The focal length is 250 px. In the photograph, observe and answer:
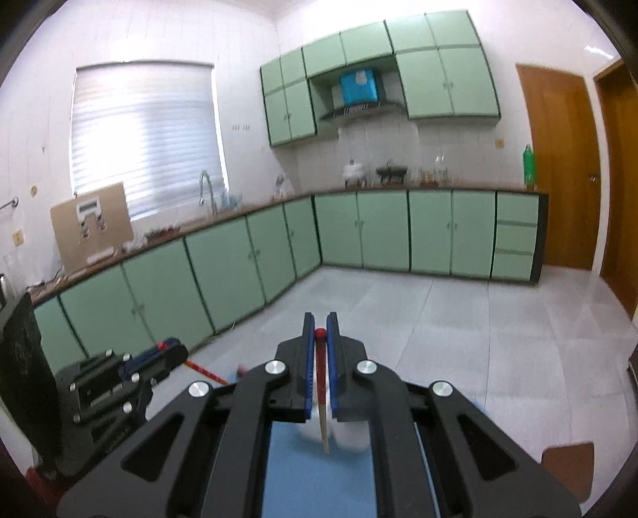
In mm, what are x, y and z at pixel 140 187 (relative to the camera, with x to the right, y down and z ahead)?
(-1376, -557, 1434)

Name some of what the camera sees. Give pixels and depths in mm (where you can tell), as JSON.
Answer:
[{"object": "holder", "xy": [351, 436], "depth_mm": 322}, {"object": "mat", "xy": [314, 486]}]

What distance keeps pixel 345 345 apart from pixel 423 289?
6.241ft

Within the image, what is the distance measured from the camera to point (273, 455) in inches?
13.42

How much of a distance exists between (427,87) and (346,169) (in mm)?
1113

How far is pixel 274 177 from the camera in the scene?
2.593 metres

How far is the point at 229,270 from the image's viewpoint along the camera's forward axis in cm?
159.1

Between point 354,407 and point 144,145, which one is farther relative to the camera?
point 144,145

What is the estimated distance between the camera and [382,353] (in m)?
1.254

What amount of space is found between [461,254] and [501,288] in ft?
1.492

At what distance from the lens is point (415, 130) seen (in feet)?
6.549

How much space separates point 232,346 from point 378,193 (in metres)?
1.627

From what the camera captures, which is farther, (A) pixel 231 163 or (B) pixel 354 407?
(A) pixel 231 163

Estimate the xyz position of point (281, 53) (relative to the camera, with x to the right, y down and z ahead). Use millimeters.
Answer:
(-497, -2641, 2255)

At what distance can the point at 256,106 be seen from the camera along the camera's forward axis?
222.0 centimetres

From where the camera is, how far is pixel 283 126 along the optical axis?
2290 mm

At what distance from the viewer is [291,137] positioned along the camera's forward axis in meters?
2.293
